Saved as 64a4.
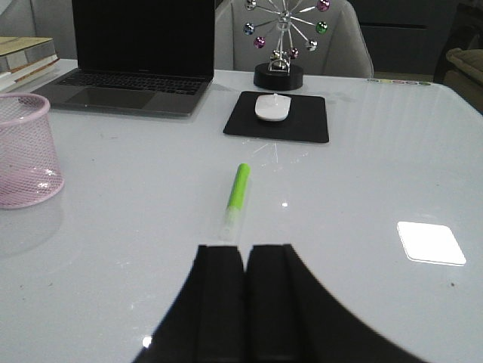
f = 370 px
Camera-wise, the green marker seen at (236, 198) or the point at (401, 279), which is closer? The point at (401, 279)
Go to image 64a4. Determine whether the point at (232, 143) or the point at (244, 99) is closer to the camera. The point at (232, 143)
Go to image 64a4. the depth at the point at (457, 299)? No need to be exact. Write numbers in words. Three hundred fourteen millimetres
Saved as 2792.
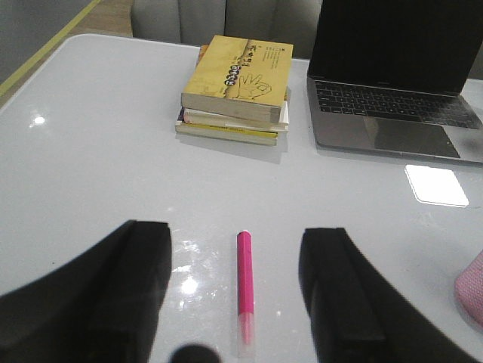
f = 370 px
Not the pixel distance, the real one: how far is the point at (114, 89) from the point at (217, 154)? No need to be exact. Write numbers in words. Two hundred thirty-two millimetres
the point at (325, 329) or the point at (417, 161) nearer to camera The point at (325, 329)
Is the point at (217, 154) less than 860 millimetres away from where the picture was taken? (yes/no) Yes
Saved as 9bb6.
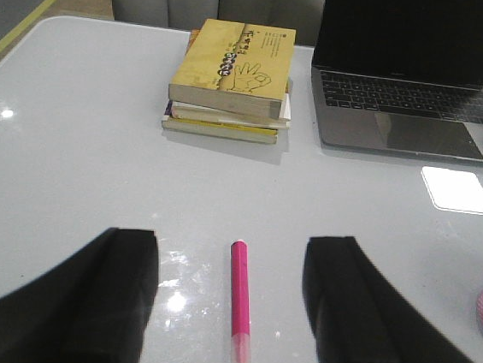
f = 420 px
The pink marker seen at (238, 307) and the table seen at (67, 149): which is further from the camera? The table
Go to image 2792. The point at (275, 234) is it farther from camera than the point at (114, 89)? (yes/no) No
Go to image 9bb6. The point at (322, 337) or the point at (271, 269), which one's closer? The point at (322, 337)
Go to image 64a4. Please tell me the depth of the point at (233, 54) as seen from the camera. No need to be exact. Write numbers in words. One thousand fourteen millimetres
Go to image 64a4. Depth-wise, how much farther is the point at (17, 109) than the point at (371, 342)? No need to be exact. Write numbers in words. Three hundred fifty-two millimetres
